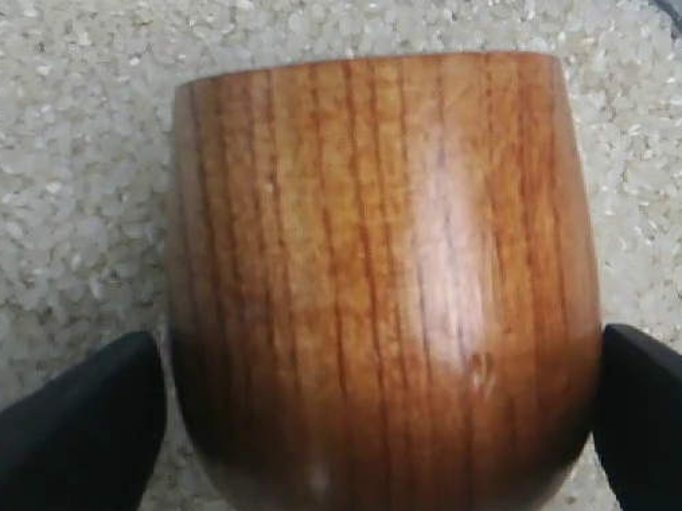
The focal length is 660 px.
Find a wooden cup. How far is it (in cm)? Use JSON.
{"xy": [381, 299], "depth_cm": 8.8}
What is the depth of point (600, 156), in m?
0.16
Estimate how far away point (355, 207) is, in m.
0.09
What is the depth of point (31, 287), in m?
0.14
